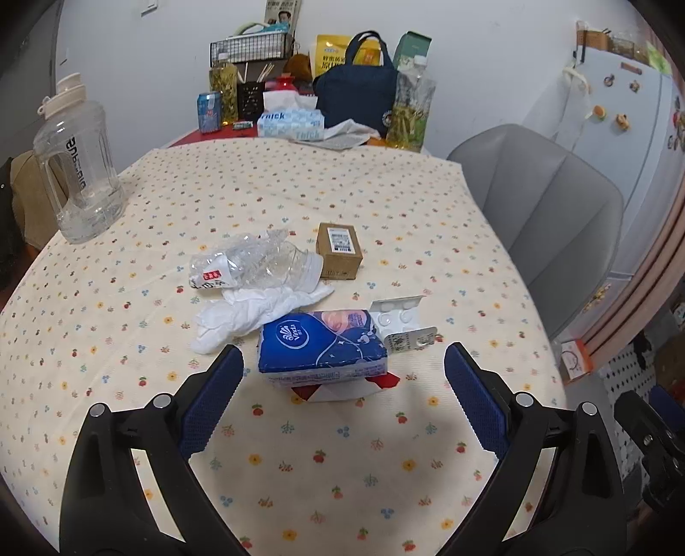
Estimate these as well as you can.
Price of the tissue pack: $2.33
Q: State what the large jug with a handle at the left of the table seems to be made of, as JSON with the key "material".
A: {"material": "plastic"}
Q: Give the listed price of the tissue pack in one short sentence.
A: The tissue pack costs $2.33.
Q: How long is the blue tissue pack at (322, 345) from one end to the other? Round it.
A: 7 centimeters
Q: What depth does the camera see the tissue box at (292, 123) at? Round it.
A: 46 centimeters
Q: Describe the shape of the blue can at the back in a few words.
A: An upright cylinder
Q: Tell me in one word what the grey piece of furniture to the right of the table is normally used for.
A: Sitting
